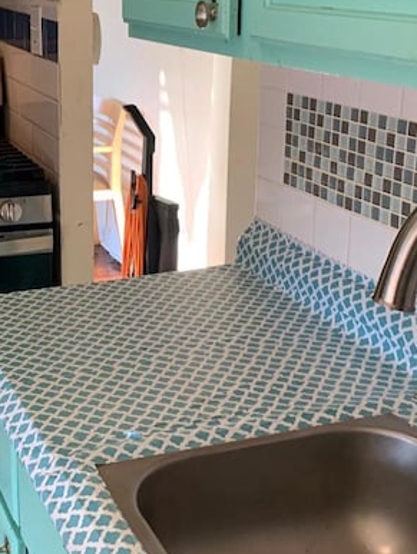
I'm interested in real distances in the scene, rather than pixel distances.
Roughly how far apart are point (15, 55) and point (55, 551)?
198 centimetres

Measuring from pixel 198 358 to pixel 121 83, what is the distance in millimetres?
3238

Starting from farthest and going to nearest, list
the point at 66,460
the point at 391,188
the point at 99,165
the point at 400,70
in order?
the point at 99,165 → the point at 391,188 → the point at 66,460 → the point at 400,70

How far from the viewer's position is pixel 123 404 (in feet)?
4.43

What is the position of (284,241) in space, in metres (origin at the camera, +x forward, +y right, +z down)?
(1.81, 0.14, -0.07)

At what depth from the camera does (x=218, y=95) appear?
12.3ft

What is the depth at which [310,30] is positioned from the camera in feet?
3.62

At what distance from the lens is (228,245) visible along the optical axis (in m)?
3.62

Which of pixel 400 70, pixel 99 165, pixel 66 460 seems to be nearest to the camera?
pixel 400 70

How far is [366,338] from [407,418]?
0.24m

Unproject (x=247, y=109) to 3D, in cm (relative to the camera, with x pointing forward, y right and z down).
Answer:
(299, 12, -53)

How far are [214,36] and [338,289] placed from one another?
0.51m

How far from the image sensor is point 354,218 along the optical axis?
1.61 meters

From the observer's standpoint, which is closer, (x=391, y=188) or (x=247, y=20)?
(x=247, y=20)

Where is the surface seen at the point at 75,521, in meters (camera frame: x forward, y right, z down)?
(1.09, -0.15, 0.28)

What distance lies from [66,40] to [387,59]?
159cm

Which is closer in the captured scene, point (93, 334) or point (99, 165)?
point (93, 334)

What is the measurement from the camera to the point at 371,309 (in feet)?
5.12

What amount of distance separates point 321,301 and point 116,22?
3132 mm

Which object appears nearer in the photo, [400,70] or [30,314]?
[400,70]

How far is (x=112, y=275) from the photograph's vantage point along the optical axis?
469 cm

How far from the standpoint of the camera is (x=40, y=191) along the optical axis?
2.53 meters

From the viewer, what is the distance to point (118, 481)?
1.16 metres
